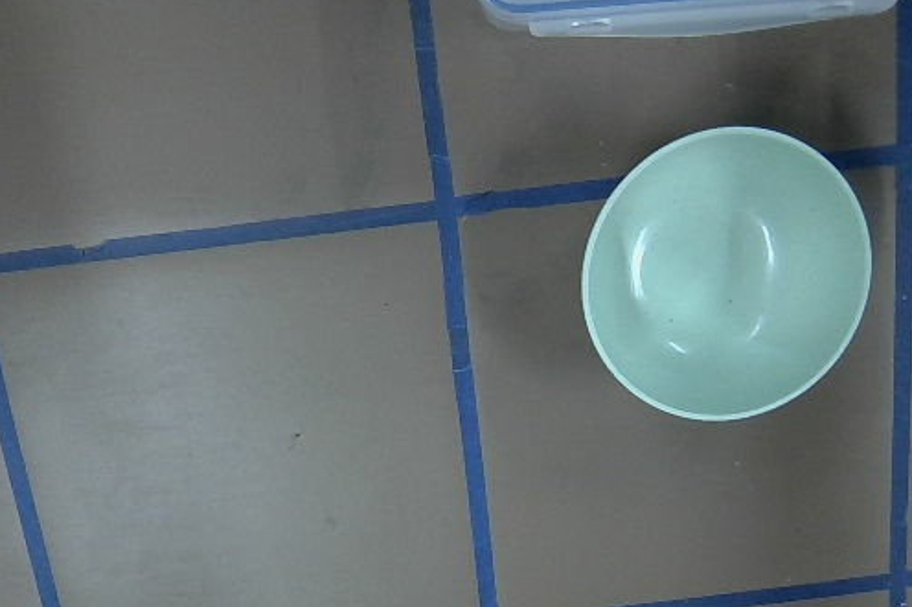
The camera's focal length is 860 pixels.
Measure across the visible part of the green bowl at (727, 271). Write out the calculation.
Physical span ≈ 13.5 cm
Edge pixels: (726, 127), (726, 420)
Span in pixels = 420 − 127 = 293 px
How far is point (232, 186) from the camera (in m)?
0.430
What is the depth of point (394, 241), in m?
0.439
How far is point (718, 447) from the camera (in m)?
0.472
